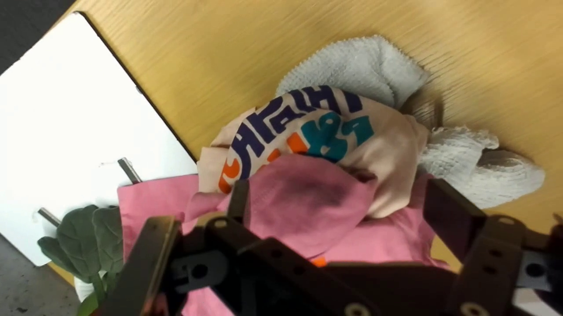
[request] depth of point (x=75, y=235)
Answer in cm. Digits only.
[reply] 40.1
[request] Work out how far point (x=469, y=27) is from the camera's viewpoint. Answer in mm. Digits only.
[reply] 270
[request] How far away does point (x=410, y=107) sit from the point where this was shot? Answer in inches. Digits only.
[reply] 11.9
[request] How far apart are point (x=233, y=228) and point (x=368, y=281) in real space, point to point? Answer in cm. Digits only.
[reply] 4.6
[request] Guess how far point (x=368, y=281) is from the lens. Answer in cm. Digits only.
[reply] 8.8
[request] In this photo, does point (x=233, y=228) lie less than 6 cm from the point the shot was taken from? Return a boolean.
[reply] false
